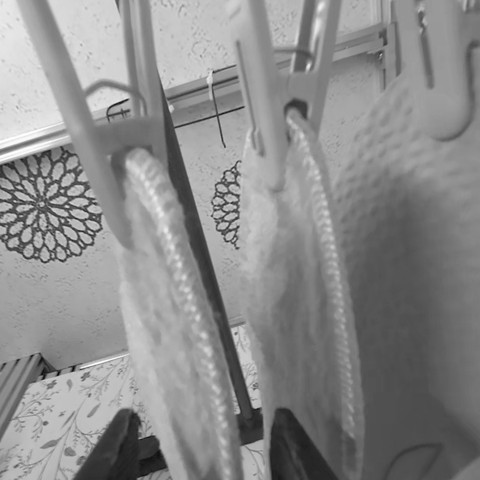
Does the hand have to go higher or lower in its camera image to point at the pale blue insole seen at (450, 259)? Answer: up
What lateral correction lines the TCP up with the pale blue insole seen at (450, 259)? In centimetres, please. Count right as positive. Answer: 7.8
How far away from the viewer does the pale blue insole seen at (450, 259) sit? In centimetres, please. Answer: 10.5
